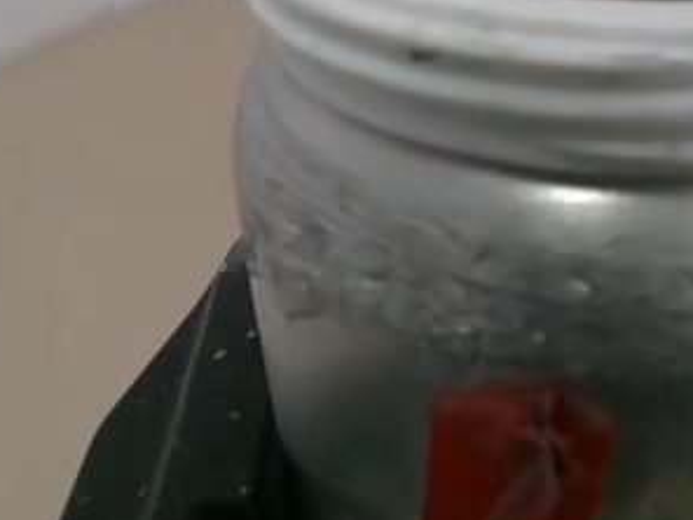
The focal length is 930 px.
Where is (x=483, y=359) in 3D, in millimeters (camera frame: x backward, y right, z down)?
(-55, 8, 6)

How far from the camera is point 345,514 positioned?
0.209ft

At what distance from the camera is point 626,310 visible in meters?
0.052

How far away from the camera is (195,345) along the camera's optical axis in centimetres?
7.3

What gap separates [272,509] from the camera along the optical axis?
0.064m

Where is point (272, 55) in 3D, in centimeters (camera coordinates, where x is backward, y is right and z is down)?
(-5.7, -0.4, -1.3)

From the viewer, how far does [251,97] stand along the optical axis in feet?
0.196

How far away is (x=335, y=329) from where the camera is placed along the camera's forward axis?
2.28 inches

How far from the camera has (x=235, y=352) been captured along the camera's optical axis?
7.1 cm

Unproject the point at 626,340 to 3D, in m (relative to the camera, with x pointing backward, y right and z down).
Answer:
(-0.053, 0.016, 0.005)

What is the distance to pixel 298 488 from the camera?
0.066 metres

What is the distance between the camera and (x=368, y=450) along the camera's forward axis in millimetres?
60
